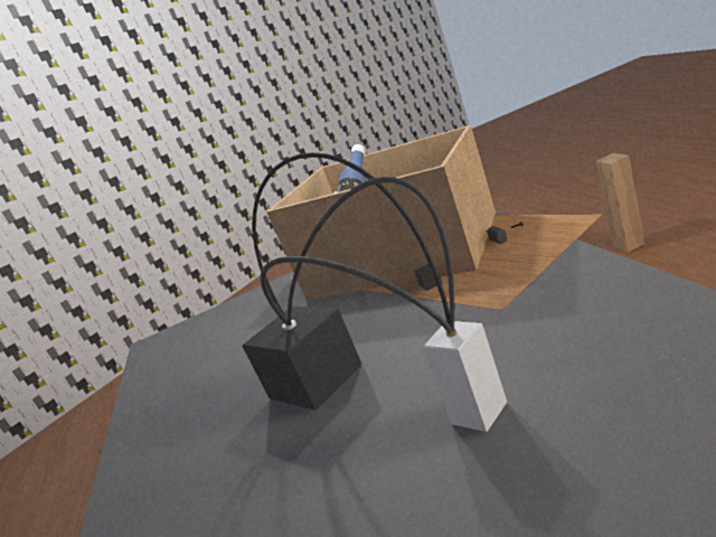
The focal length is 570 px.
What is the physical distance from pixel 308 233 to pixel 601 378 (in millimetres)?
681

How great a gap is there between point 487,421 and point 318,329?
11.93 inches

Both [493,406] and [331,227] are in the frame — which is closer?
[493,406]

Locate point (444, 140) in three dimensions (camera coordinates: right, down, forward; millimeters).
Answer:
(201, -298, 1304)

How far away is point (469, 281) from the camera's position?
1.075m

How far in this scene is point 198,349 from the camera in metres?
1.255

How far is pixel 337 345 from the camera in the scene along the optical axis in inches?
35.57

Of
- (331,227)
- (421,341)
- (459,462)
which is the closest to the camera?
(459,462)

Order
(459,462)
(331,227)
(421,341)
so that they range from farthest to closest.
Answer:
(331,227) > (421,341) > (459,462)

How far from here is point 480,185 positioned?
1.261 metres

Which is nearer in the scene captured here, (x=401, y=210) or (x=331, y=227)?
(x=401, y=210)

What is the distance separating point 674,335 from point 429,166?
0.749 m

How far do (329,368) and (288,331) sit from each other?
8.7 centimetres

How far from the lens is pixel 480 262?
113.3cm

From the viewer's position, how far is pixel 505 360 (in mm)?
808

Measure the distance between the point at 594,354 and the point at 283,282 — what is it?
2.852 feet

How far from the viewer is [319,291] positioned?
1.261m

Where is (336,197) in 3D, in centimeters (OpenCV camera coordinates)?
(-4.3, -14.2, 113.5)

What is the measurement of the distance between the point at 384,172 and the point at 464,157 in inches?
10.57

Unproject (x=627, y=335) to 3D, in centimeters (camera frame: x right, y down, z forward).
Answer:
(36.9, 9.1, 75.7)

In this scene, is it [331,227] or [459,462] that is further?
[331,227]

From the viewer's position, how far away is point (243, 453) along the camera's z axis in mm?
842

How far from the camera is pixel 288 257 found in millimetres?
726
